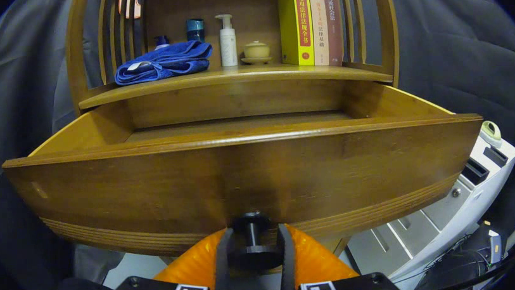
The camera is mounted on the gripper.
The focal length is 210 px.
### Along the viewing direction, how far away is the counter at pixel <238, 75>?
28.8 cm

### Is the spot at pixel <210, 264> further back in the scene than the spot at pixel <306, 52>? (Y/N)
N

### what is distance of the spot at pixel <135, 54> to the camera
45.6 cm

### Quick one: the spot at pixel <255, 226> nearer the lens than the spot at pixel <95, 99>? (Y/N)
Y

